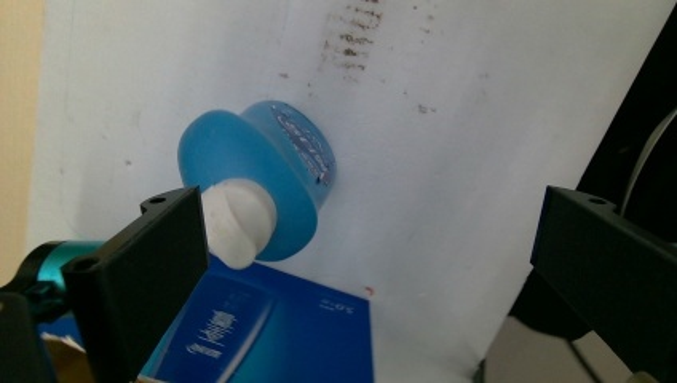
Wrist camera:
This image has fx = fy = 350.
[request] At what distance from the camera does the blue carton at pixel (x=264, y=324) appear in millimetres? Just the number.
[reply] 273
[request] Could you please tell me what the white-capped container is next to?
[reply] A dark blue box.
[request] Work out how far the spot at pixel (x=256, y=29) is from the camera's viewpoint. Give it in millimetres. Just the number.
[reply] 295
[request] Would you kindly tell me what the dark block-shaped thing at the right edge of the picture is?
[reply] It is one of the gripper's black jaws.
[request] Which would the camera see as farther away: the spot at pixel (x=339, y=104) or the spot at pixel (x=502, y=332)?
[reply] spot at pixel (x=502, y=332)
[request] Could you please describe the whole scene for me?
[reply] Two black gripper jaws reach in from the left and right over a whitish surface with some brown smudges and specks. Between them is a light blue bottle with a white top, with a dark blue printed box close by. Part of a shiny teal object shows at the left edge, and there are dark items along the right side.
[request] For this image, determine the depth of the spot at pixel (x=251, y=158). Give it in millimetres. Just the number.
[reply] 159
